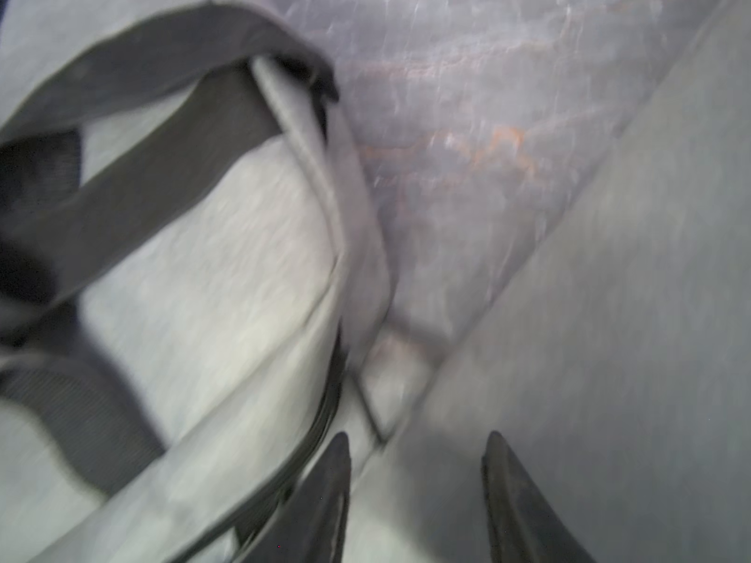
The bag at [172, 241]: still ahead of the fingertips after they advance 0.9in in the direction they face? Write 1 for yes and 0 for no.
1
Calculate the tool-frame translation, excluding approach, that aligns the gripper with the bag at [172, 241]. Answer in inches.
3.3in left, 1.9in up.
